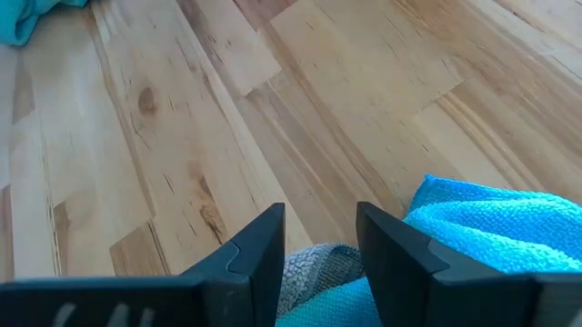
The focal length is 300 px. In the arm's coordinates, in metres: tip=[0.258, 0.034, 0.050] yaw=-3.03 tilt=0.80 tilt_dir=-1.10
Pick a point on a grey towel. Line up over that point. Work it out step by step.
Grey towel: at (313, 266)
Going straight down, the gripper lands at: (352, 236)
Error right in the picture ~ -0.015 m
Error up in the picture ~ -0.016 m
Picture right, in the arm's axes = (cos(yaw), sin(yaw)) = (cos(-3.03), sin(-3.03)) = (-0.994, -0.111)
Picture up, in the arm's axes = (-sin(yaw), cos(yaw)) = (0.111, -0.994)
Move = error right * picture right + error up * picture up = -0.015 * (-0.994, -0.111) + (-0.016) * (0.111, -0.994) = (0.013, 0.018) m
Goal = tip + move = (0.258, 0.034) + (0.013, 0.018) = (0.271, 0.052) m
Length of the move = sqrt(0.013**2 + 0.018**2) = 0.022 m
Lined up before moving (within 0.02 m)? 0.022 >= 0.02, so no
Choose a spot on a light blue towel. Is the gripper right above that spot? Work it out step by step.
Light blue towel: at (496, 226)
Going straight down, the gripper lands at: (352, 236)
Error right in the picture ~ 0.064 m
Error up in the picture ~ -0.001 m
Picture right, in the arm's axes = (cos(yaw), sin(yaw)) = (cos(-3.03), sin(-3.03)) = (-0.994, -0.111)
Picture up, in the arm's axes = (-sin(yaw), cos(yaw)) = (0.111, -0.994)
Move = error right * picture right + error up * picture up = 0.064 * (-0.994, -0.111) + (-0.001) * (0.111, -0.994) = (-0.064, -0.006) m
Goal = tip + move = (0.258, 0.034) + (-0.064, -0.006) = (0.194, 0.028) m
Length of the move = sqrt((-0.064)**2 + (-0.006)**2) = 0.064 m
Lined up (within 0.02 m)? 0.064 >= 0.02, so no
